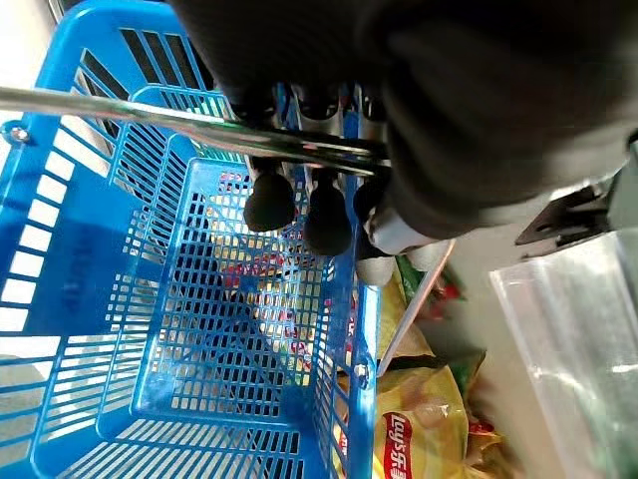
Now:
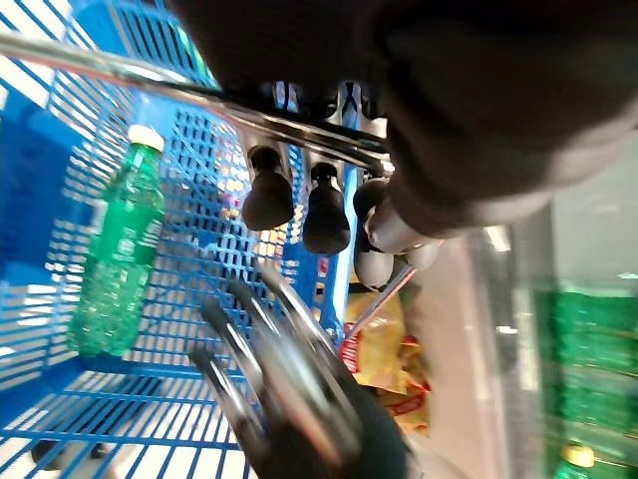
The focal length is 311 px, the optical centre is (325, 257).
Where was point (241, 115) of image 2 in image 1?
moved
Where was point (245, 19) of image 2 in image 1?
on the gripper
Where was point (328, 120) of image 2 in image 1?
on the gripper
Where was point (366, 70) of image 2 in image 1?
on the gripper
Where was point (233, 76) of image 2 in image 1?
on the gripper
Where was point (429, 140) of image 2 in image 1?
on the gripper
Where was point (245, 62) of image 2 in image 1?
on the gripper
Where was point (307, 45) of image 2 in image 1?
on the gripper
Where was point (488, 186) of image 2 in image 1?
on the gripper
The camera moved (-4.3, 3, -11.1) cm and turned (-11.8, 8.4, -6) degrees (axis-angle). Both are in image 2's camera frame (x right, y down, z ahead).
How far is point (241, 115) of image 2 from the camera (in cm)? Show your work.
Same point in image 1: it moved, so can't triangulate
Depth by eye ~ 10.1 cm
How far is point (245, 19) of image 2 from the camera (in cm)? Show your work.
Same point in image 1: it moves with the camera, so can't triangulate
Depth by eye ~ 6.3 cm
